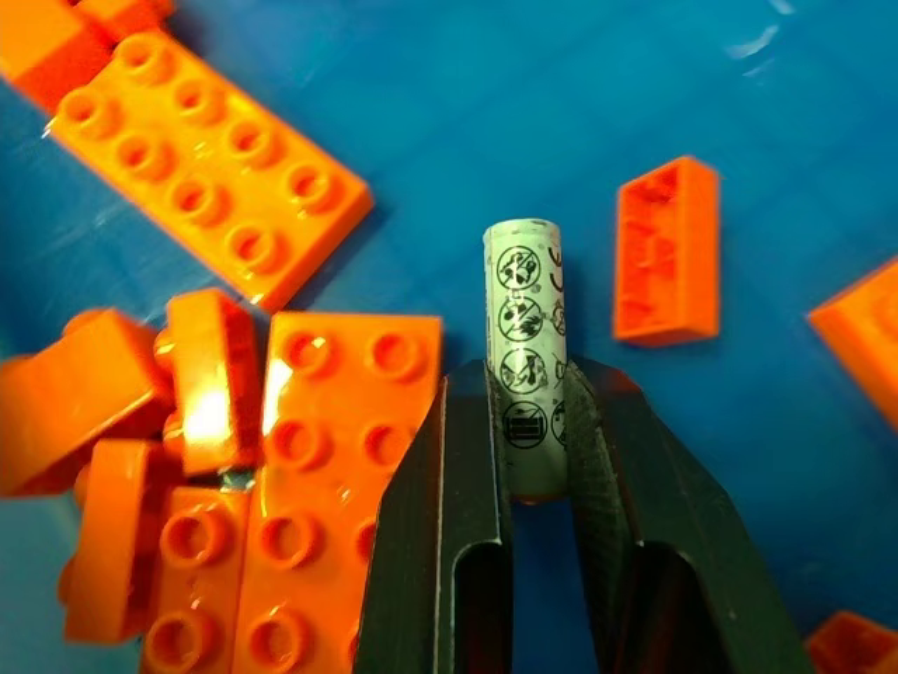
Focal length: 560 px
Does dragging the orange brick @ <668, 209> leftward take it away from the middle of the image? No
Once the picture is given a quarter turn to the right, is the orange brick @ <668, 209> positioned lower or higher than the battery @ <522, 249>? Lower
